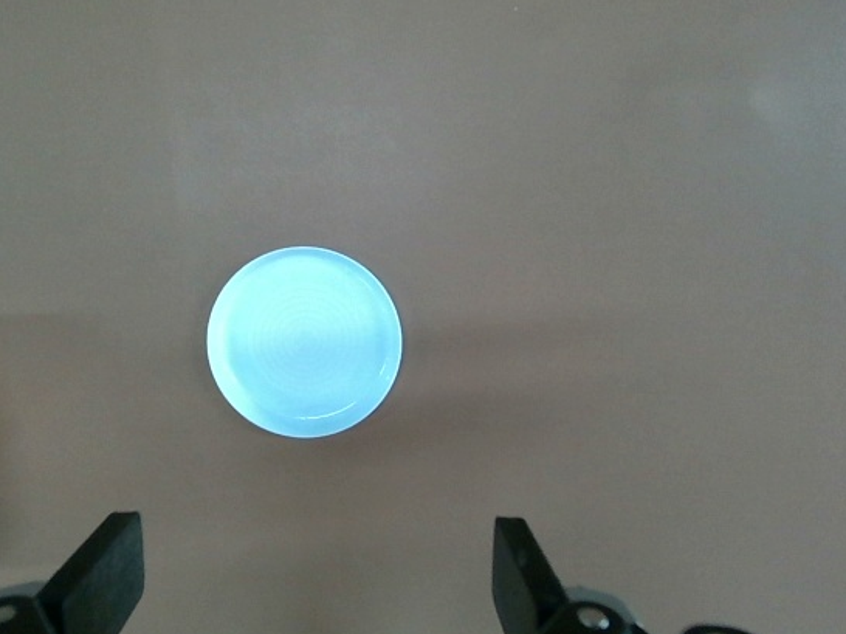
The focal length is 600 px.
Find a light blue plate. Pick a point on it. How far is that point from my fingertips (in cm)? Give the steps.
Where the fingertips would meet: pixel (323, 530), depth ≈ 16.4 cm
Light blue plate: pixel (302, 324), depth ≈ 58.4 cm
Ahead = object depth - fingertip depth = 58.4 - 16.4 = 42.0 cm
Right of the fingertips ≈ -4.8 cm
Down from the fingertips ≈ -4.8 cm
Total distance = √(ahead² + right² + down²) = √(42.0² + (-4.8)² + (-4.8)²) = 42.5 cm
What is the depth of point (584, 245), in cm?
58.2
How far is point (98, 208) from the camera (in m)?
0.57
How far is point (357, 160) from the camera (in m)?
0.57
